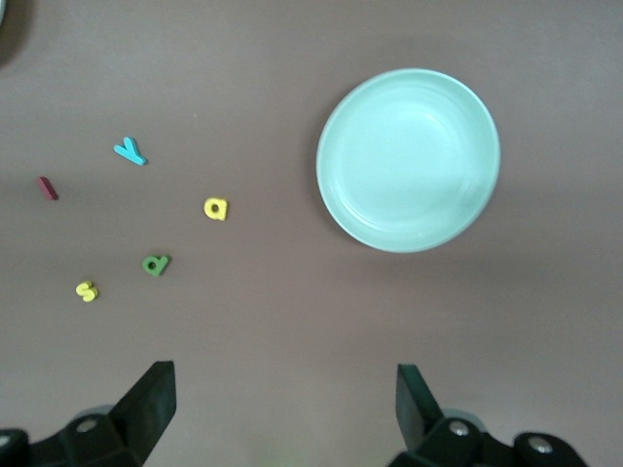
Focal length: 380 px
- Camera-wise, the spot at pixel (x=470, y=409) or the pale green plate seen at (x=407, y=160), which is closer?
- the pale green plate seen at (x=407, y=160)
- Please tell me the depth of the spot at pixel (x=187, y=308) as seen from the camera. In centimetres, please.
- around 49.8 centimetres
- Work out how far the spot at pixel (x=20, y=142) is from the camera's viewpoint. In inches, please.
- around 17.0 inches
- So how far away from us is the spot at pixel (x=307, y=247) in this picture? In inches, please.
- around 18.5 inches
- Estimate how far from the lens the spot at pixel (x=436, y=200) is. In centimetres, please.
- around 44.4 centimetres
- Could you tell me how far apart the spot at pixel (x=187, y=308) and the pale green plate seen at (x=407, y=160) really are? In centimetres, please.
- around 33.7 centimetres
